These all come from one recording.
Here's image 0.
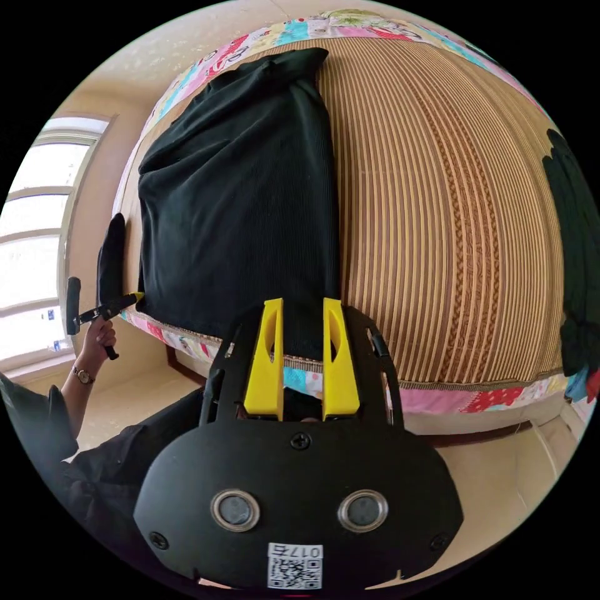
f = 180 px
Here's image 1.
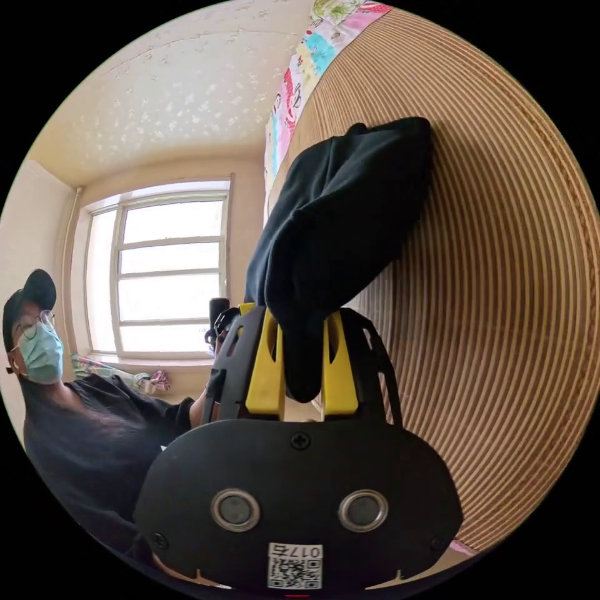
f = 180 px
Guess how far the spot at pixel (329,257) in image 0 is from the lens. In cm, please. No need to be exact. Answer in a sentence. The camera sees the spot at pixel (329,257) in image 0 at a depth of 17 cm.
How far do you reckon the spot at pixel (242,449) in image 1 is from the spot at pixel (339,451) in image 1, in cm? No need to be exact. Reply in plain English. Straight-line distance, the spot at pixel (242,449) in image 1 to the spot at pixel (339,451) in image 1: 3 cm.
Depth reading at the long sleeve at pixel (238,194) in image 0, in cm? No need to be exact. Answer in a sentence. The long sleeve at pixel (238,194) in image 0 is at a depth of 21 cm.
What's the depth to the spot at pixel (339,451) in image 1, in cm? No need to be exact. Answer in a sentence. The scene depth at the spot at pixel (339,451) in image 1 is 4 cm.
